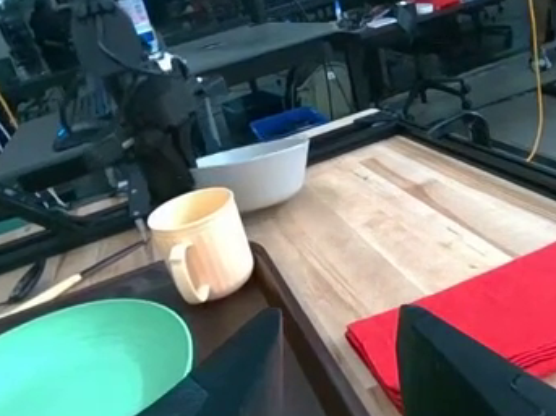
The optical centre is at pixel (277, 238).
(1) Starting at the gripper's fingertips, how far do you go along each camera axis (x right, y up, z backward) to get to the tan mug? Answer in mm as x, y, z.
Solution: [-90, 18, -367]
